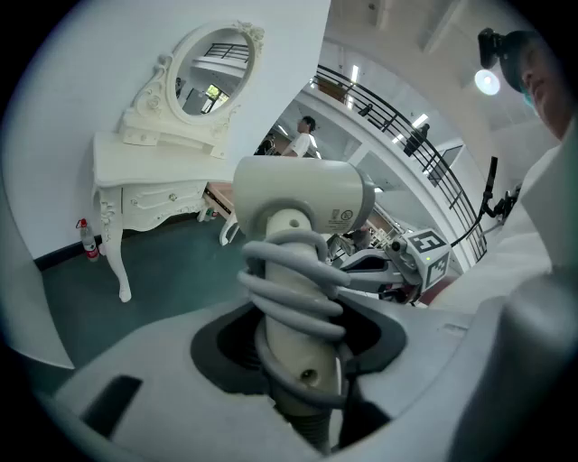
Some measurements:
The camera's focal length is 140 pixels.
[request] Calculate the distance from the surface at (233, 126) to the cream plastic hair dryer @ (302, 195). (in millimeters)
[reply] 1355 millimeters or so.
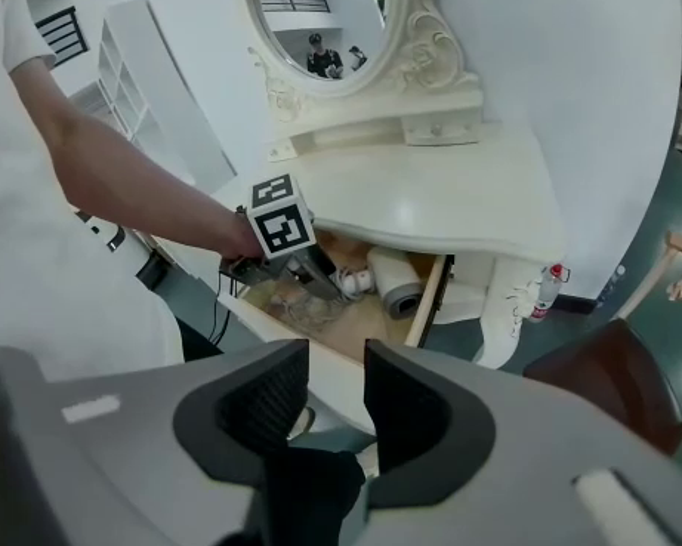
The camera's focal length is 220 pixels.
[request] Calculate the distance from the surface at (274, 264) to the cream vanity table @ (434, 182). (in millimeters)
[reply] 314 millimeters or so.
